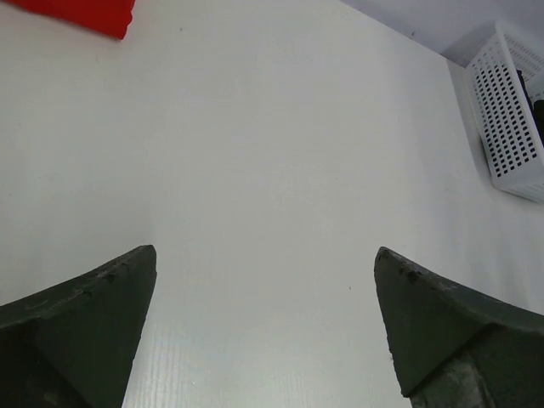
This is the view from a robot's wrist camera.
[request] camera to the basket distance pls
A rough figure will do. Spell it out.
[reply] Six hundred thirty-seven millimetres.
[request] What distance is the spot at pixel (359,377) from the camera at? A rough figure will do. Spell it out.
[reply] Three hundred eighty-four millimetres.
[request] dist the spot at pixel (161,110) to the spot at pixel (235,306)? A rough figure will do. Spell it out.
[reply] Two hundred fourteen millimetres.
